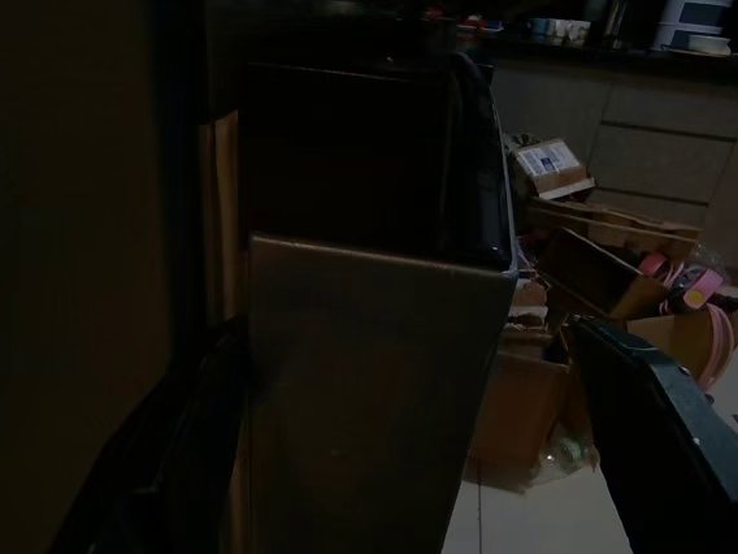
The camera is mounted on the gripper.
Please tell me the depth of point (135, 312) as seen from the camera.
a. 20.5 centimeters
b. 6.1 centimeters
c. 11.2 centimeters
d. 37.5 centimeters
c
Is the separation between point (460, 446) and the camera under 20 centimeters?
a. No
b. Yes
b
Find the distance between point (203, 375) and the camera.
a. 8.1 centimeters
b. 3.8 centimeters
a
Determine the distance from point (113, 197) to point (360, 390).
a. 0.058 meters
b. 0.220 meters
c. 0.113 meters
a
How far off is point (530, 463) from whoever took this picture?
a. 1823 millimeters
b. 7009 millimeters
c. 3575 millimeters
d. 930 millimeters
d
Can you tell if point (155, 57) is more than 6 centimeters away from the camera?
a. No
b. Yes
b
